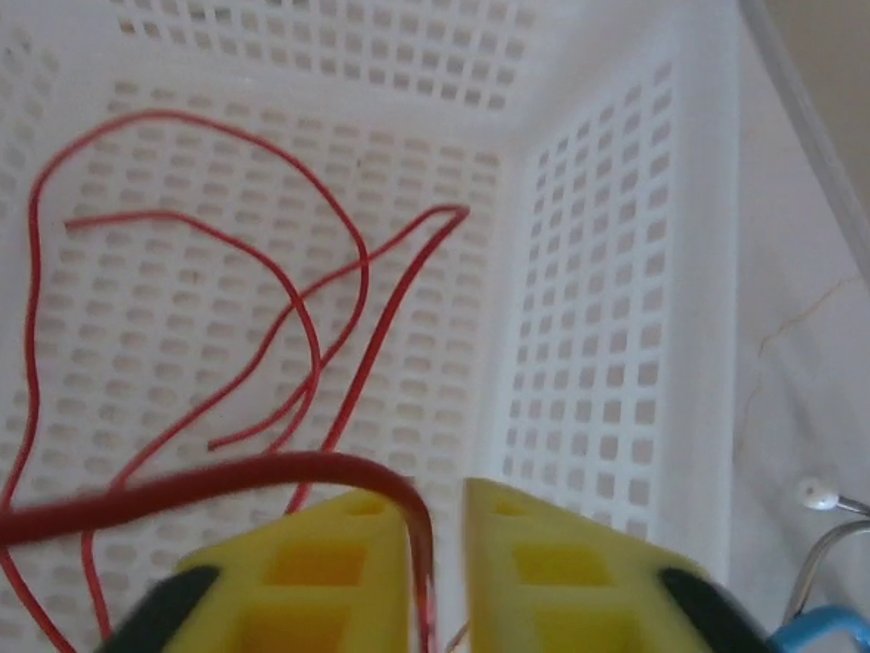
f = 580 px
> Would the blue stethoscope at (804, 627) sit on the right once the photo is rotated through 180 degrees?
no
> Which side edge, left or right, could the blue stethoscope at (804, 627) reach with the shorter sideways trip?
right
